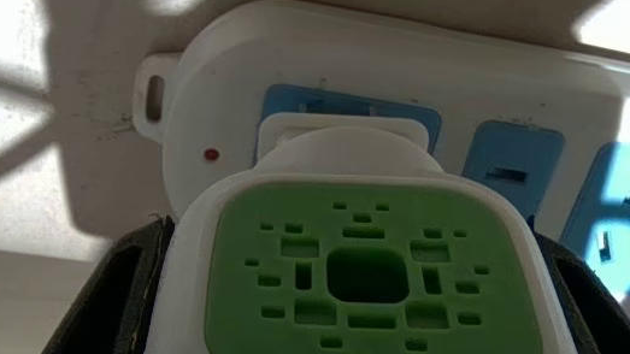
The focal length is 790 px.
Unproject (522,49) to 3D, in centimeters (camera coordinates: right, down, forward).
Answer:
(4.4, -2.7, 17.4)

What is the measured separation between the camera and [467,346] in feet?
0.254

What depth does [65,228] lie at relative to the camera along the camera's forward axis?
20.0 centimetres

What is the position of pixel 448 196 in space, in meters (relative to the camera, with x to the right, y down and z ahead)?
(0.016, 0.003, 0.094)

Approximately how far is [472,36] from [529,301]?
105 millimetres

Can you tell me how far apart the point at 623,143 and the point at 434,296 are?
0.097 m

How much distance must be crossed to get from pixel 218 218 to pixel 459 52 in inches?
3.57

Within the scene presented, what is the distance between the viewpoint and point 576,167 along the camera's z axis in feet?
0.539

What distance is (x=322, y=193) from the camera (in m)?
0.093

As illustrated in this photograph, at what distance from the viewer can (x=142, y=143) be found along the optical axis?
190 millimetres

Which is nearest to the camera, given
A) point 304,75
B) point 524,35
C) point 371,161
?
point 371,161

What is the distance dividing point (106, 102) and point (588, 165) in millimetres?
108

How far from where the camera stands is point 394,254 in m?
0.085

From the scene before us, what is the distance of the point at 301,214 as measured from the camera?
90 millimetres

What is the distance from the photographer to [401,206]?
92 mm

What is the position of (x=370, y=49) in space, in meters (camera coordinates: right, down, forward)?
(0.011, -0.024, 0.158)

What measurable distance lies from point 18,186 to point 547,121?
0.411ft

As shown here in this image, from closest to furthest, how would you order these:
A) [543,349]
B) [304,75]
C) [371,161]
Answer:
[543,349] → [371,161] → [304,75]

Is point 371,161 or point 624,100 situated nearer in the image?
point 371,161

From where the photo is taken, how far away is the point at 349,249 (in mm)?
86

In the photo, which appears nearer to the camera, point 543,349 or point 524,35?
point 543,349

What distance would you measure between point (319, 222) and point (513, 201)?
8.8 centimetres
